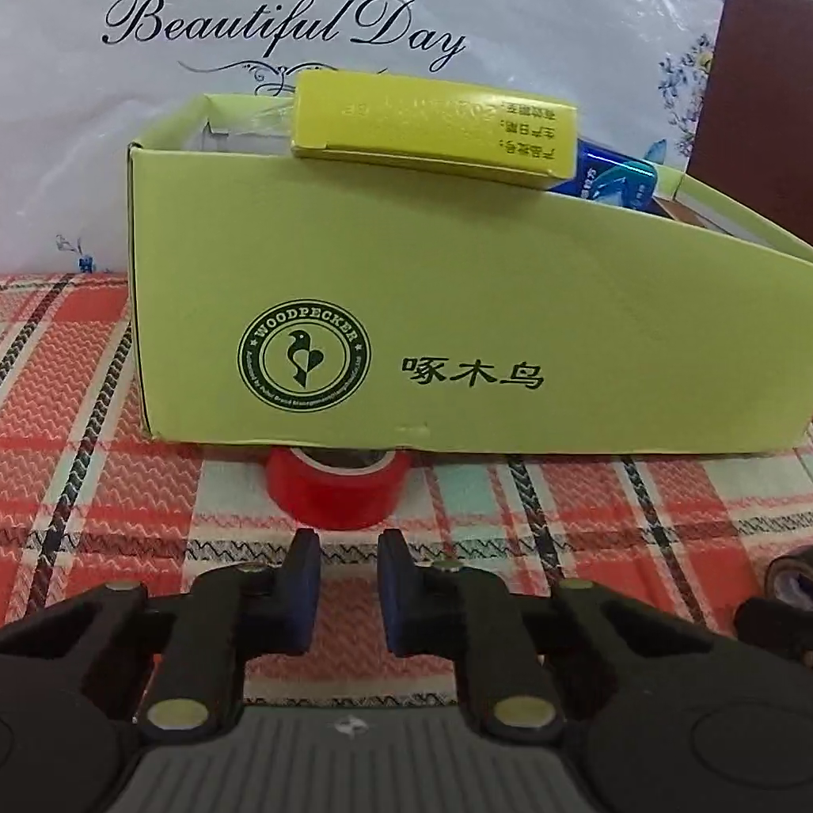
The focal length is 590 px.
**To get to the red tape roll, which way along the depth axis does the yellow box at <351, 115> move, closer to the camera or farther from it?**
Farther.

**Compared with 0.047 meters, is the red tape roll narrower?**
Yep.

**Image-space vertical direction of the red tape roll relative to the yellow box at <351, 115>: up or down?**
Down.

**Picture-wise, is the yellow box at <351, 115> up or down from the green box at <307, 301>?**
Up.

